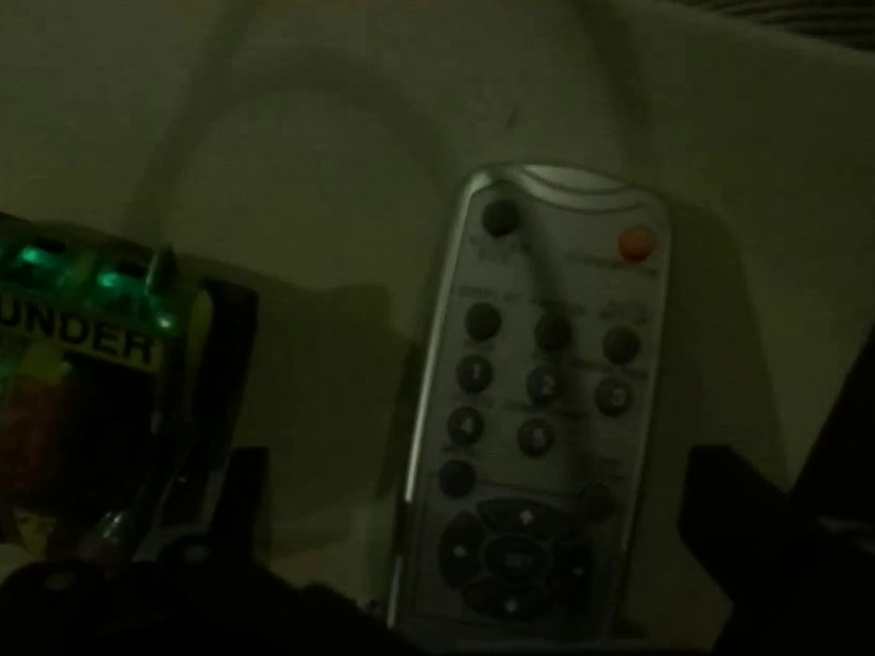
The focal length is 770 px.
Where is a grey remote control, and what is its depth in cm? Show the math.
Position in the image: (530, 432)
Endpoints: (419, 395), (648, 431)
Apparent size = sqrt((648 - 419)^2 + (431 - 395)^2) = 232 px
Physical size ≈ 4.6 cm
Depth = focal length * physical size / apparent size = 770 * 4.6 / 232 = 15.3 cm
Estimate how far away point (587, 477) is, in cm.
15.3
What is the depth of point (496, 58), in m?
0.157
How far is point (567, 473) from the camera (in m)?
0.153
